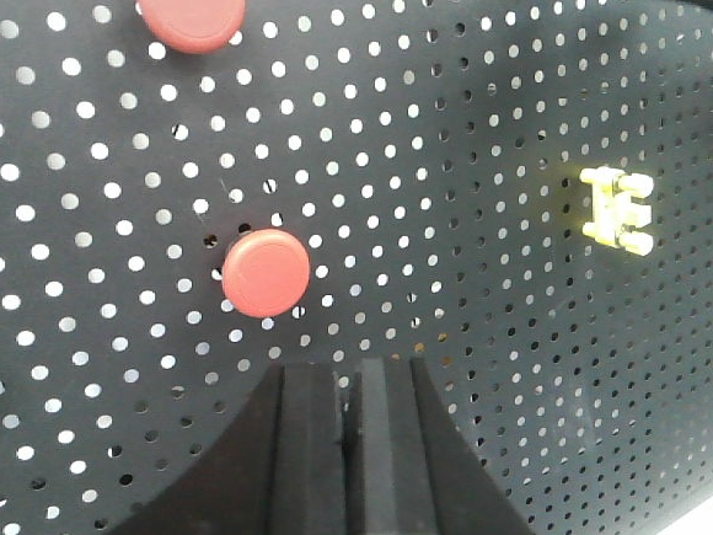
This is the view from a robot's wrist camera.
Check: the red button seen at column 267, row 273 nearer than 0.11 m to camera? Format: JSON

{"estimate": false}

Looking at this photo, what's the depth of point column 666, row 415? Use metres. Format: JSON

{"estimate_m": 0.464}

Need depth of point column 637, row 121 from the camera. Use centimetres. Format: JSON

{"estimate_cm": 36.2}

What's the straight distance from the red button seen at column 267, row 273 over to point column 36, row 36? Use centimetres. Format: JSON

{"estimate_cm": 12.1}

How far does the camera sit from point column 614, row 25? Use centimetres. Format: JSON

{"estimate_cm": 33.5}

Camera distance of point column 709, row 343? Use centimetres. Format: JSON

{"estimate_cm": 46.5}

